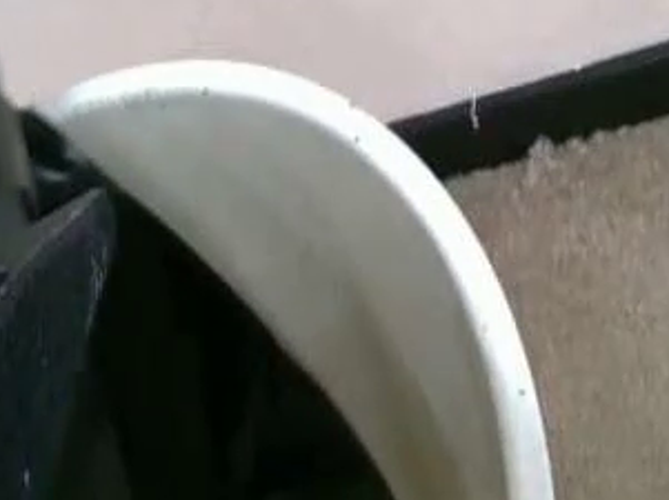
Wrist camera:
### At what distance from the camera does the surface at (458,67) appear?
about 50 cm

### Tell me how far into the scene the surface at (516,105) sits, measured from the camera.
about 52 cm

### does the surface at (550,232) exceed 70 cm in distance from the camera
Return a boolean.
false

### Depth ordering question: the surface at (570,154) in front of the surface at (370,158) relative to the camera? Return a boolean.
false

